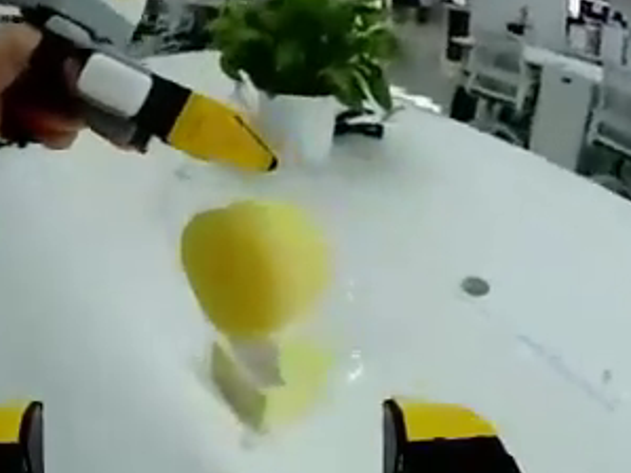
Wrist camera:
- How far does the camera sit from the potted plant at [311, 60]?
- 700 millimetres
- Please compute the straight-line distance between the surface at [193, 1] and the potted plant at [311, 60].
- 5142 millimetres
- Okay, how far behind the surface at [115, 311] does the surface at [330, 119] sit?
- 356 millimetres
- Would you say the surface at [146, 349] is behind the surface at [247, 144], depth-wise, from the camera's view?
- yep
